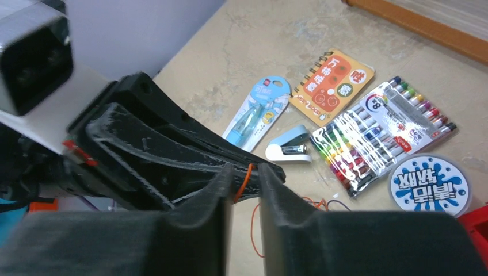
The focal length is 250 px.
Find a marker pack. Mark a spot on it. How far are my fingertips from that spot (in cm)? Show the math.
Where the fingertips would meet: pixel (245, 167), depth ≈ 15.0 cm
Marker pack: pixel (393, 125), depth ≈ 30.5 cm
Forward = object depth - fingertip depth = 30.5 - 15.0 = 15.5 cm
Right of the fingertips ≈ 18.0 cm
Down from the fingertips ≈ -3.6 cm
Total distance = √(forward² + right² + down²) = √(15.5² + 18.0² + (-3.6)²) = 24.0 cm
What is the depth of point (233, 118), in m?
0.454
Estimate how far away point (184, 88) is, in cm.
55.3
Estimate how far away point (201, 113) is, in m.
0.503
